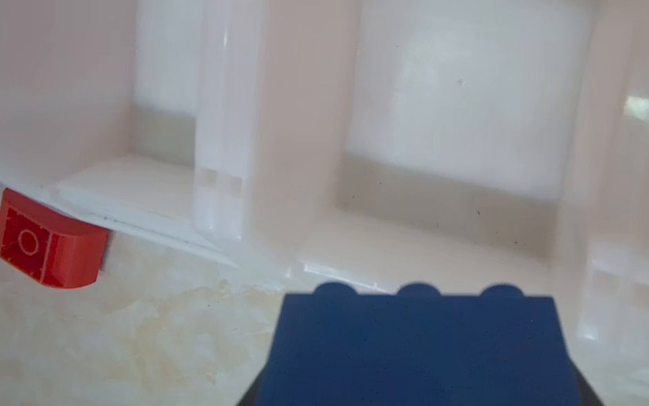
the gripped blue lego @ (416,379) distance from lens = 2.7 inches
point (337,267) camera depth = 7.4 inches
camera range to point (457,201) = 8.0 inches
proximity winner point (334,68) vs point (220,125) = point (220,125)
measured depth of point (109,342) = 12.7 inches
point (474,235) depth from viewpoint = 8.0 inches
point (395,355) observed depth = 2.8 inches
